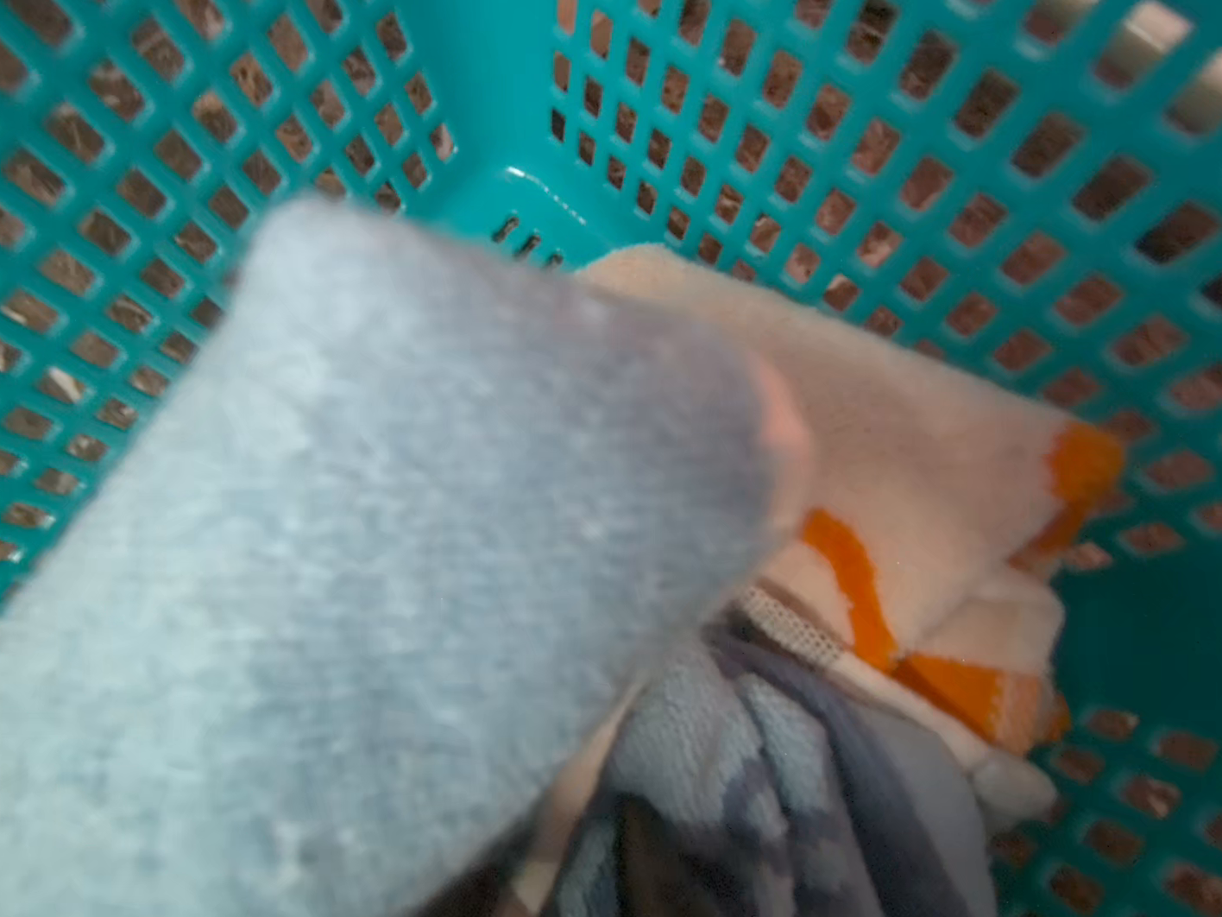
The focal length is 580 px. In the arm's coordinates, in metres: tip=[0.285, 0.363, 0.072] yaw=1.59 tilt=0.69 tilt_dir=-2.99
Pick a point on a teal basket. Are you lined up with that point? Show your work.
Teal basket: pixel (981, 155)
Spot straight below the gripper: (554, 813)
Gap right in the image ≈ 0.067 m
Gap up in the image ≈ 0.095 m
Image right, in the arm's axes = (cos(yaw), sin(yaw)) = (cos(1.59), sin(1.59)) = (-0.019, 1.000)
Image up, in the arm's axes = (-sin(yaw), cos(yaw)) = (-1.000, -0.019)
Move = gap right · image right + gap up · image up = 0.067 · (-0.019, 1.000) + 0.095 · (-1.000, -0.019) = (-0.096, 0.065) m
Goal = tip + move = (0.285, 0.363) + (-0.096, 0.065) = (0.189, 0.428) m
Length of the move = √((-0.096)² + 0.065²) = 0.116 m
Lined up (within 0.02 m)? 0.116 ≥ 0.02, so no
